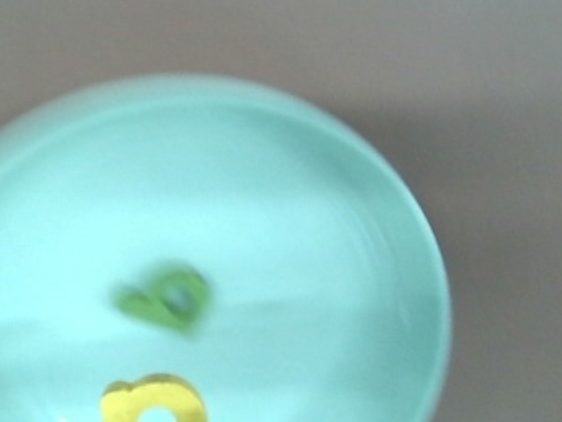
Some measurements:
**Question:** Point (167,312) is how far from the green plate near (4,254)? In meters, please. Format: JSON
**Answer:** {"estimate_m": 0.063}

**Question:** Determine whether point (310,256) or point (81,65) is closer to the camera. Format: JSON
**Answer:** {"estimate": "point (81,65)"}

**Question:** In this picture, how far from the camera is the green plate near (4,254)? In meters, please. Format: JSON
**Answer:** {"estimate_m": 0.207}

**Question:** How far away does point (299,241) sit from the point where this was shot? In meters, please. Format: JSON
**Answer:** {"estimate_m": 0.237}

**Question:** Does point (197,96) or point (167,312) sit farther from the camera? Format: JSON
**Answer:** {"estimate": "point (167,312)"}

